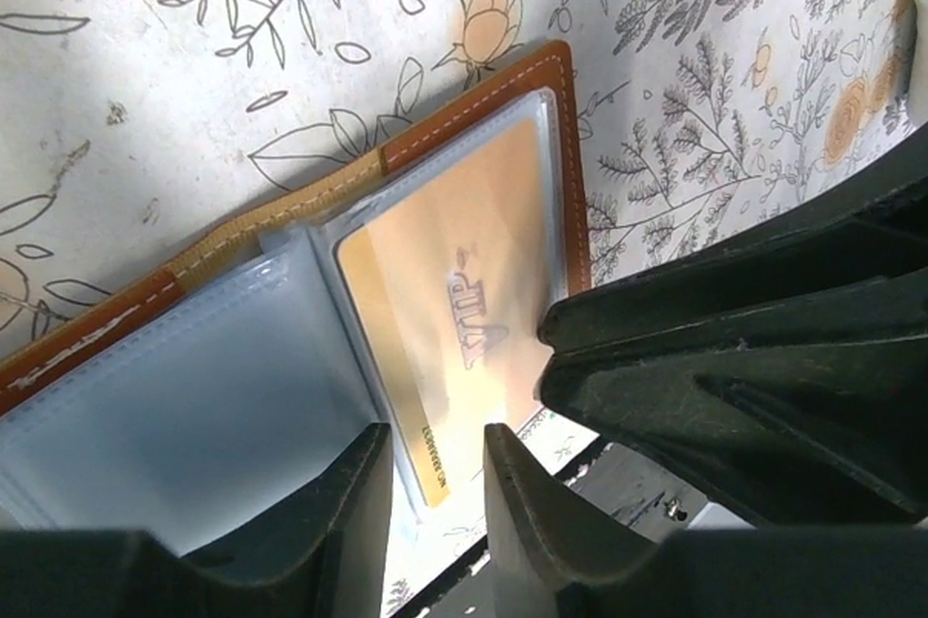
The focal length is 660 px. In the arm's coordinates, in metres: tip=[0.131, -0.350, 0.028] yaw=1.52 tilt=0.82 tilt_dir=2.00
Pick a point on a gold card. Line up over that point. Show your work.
Gold card: pixel (443, 265)
Where the gripper would land: (411, 410)
Offset right in the picture ≈ 0.010 m
Offset up in the picture ≈ 0.035 m
Picture right, in the arm's axes = (cos(yaw), sin(yaw)) = (cos(1.52), sin(1.52)) = (0.051, 0.999)
Picture up, in the arm's axes = (-sin(yaw), cos(yaw)) = (-0.999, 0.051)
Move = offset right · picture right + offset up · picture up = 0.010 · (0.051, 0.999) + 0.035 · (-0.999, 0.051) = (-0.034, 0.012) m
New position = tip + move = (0.131, -0.350) + (-0.034, 0.012) = (0.097, -0.338) m
Distance to move = √((-0.034)² + 0.012²) = 0.036 m
Already lined up (within 0.02 m)? 0.036 ≥ 0.02, so no
